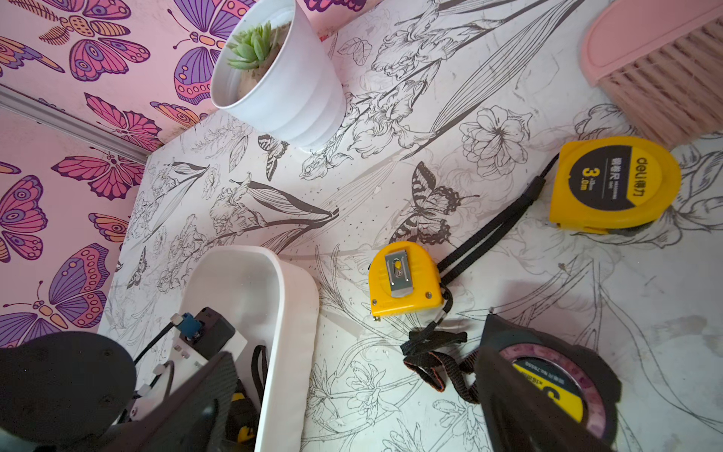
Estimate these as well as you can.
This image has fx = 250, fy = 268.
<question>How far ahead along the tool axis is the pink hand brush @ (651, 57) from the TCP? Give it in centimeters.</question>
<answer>14 centimeters or so.</answer>
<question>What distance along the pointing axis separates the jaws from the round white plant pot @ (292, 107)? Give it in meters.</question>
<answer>Estimated 0.22 meters.</answer>
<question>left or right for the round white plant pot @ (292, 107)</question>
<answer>Should be left.</answer>
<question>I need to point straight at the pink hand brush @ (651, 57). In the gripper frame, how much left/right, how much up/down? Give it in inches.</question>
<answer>Go 8 inches right and 4 inches up.</answer>
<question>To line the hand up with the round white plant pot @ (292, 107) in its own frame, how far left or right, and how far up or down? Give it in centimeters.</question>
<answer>Shift 7 centimeters left and 7 centimeters up.</answer>
